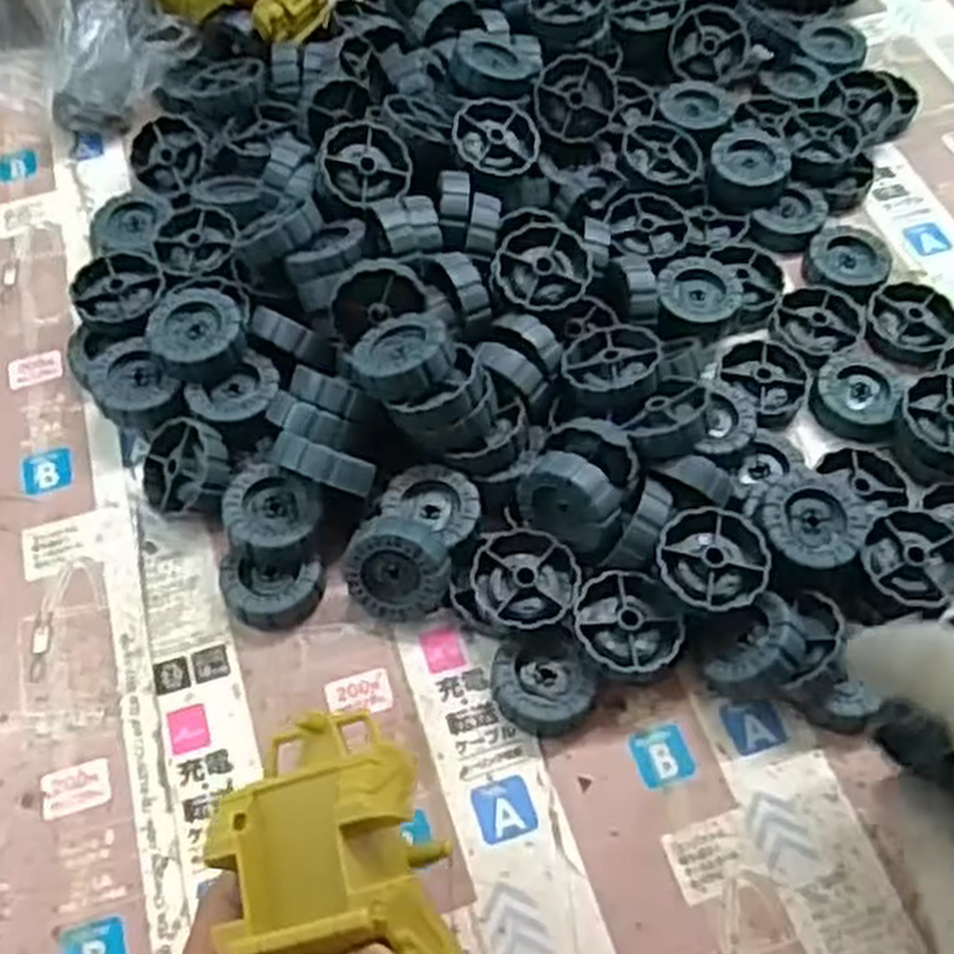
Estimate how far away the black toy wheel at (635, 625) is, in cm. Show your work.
Edges: (571, 625), (685, 625)
True size ~ 4.1 cm
Size in the image = 685 - 571 = 114 px
Focal length ~ 1000 px
Depth = focal length * true size / size in the image = 1000 * 4.1 / 114 = 36.0 cm
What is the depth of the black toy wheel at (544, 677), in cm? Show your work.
Edges: (490, 684), (597, 684)
True size ~ 3.9 cm
Size in the image = 597 - 490 = 107 px
Depth = focal length * true size / size in the image = 1000 * 3.9 / 107 = 36.4 cm
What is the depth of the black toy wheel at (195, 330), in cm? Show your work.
Edges: (145, 335), (246, 335)
True size ~ 4.1 cm
Size in the image = 246 - 145 = 101 px
Depth = focal length * true size / size in the image = 1000 * 4.1 / 101 = 40.6 cm
